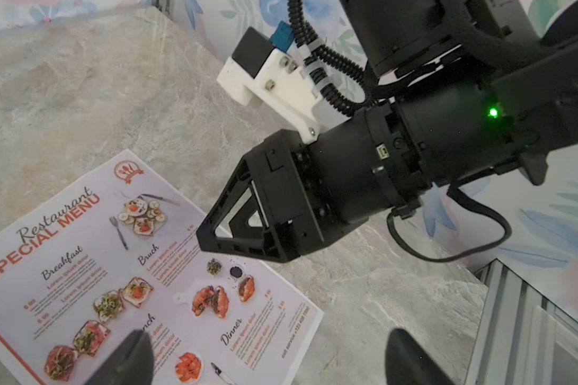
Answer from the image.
gripper advance needed to reach the menu @ column 95, row 269 (centimetres) = 19.7
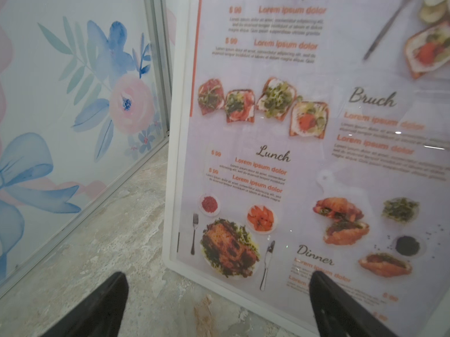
gripper advance needed to reach the menu @ column 337, row 171 (centimetres) = 5.2
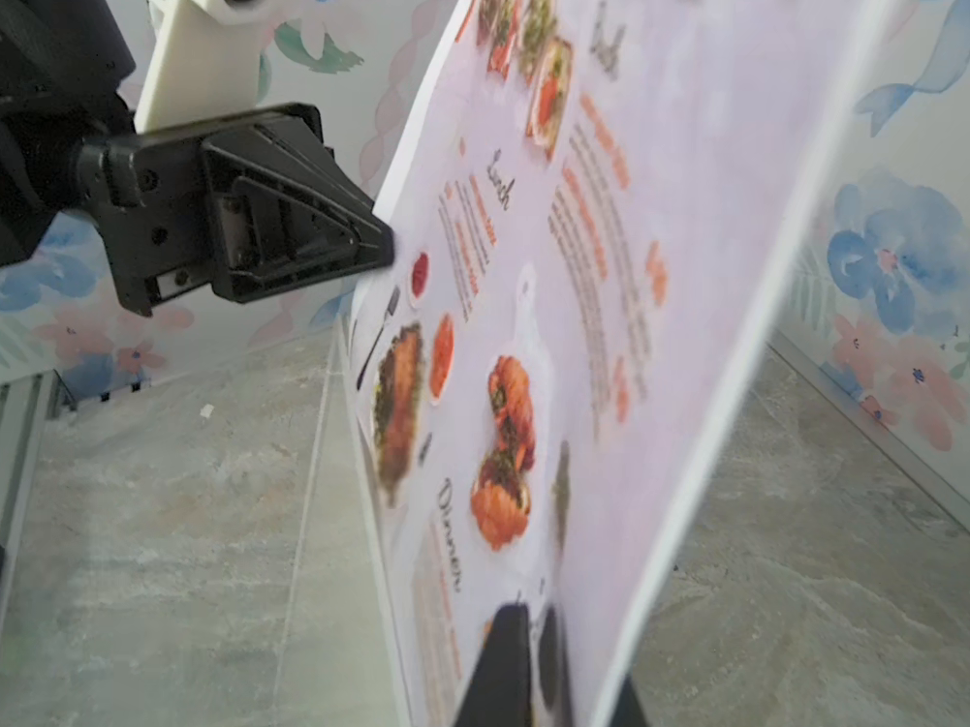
gripper advance needed to reach the menu @ column 535, row 493 (centimetres) = 2.0
